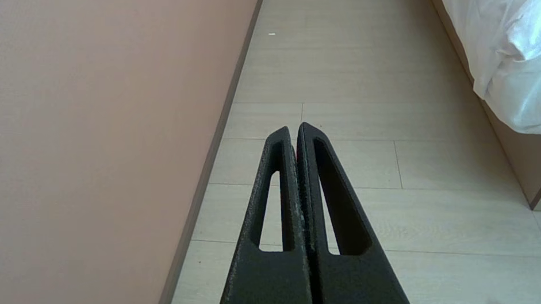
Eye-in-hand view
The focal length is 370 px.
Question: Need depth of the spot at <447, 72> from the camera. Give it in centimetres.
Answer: 141.0 centimetres

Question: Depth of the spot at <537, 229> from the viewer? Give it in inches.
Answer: 36.3 inches

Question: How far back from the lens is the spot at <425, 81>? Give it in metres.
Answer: 1.382 metres

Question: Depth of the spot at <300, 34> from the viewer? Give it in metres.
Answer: 1.711 metres

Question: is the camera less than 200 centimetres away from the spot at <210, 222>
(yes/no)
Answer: yes

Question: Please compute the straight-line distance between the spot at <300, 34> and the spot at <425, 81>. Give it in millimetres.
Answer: 605 millimetres

